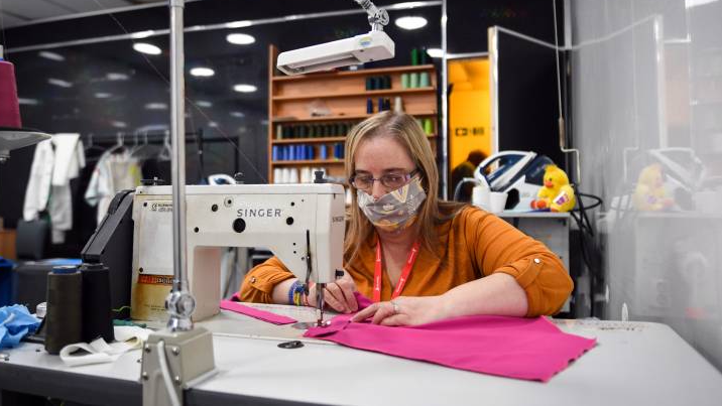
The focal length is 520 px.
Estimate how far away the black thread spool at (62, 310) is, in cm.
94.2
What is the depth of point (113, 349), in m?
0.928
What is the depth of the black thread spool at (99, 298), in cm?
97.0
